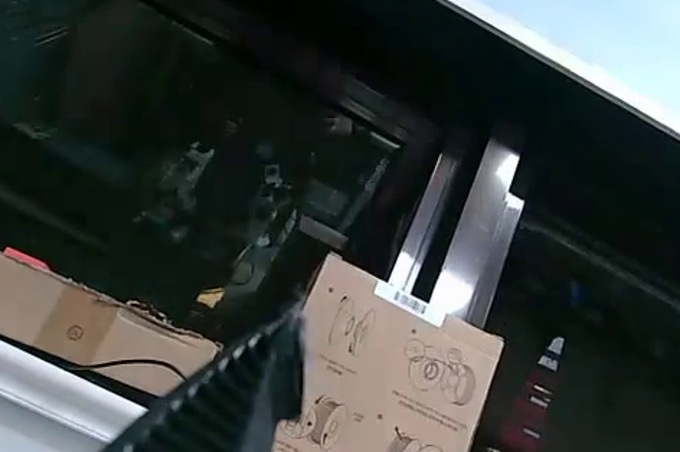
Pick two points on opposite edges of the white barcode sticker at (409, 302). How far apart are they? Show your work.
True span ~ 7.2 cm
Edge pixels: (376, 285), (442, 320)
Apparent span = sqrt((442 - 376)**2 + (320 - 285)**2) = 75 px
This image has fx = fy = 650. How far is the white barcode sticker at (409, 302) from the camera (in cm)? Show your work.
Depth = focal length * true span / apparent span = 650 * 7.2 / 75 = 62.4 cm
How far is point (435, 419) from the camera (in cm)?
57.8
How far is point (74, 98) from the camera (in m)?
0.754
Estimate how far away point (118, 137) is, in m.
0.754
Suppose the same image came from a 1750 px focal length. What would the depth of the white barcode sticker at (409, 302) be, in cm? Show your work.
Depth = focal length * true span / apparent span = 1750 * 7.2 / 75 = 168.0 cm
